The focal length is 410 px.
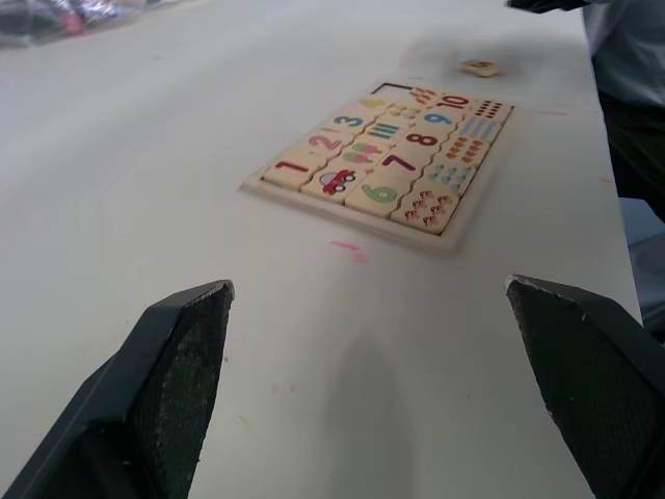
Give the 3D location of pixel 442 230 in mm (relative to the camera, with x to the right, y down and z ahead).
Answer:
(55, -10, 209)

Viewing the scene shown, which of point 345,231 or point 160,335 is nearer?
point 160,335

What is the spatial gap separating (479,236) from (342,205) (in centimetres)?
7.4

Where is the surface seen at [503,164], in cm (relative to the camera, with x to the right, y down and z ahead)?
(10.8, -5.4, 26.0)

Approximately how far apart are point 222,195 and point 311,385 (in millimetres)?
131

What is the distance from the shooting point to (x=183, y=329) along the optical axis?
0.237 ft

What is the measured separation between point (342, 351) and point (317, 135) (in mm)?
176

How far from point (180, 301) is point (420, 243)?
14.6 centimetres

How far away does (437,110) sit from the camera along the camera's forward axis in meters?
0.316

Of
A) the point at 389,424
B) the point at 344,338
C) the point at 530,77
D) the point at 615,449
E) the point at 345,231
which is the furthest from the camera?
the point at 530,77

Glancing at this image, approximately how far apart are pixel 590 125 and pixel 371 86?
0.584 feet

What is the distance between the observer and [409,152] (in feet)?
0.877

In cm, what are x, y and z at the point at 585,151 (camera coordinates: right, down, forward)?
(17.0, -6.7, 27.4)

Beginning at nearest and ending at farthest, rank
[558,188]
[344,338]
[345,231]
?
[344,338]
[345,231]
[558,188]

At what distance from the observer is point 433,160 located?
0.259 m

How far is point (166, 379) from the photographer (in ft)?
0.212

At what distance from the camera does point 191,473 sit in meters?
0.074

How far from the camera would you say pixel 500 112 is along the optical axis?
311mm

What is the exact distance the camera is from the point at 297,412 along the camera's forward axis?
0.456ft

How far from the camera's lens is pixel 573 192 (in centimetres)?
23.7

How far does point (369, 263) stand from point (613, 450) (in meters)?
0.134

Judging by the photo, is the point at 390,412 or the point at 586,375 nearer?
the point at 586,375

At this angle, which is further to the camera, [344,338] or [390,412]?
[344,338]
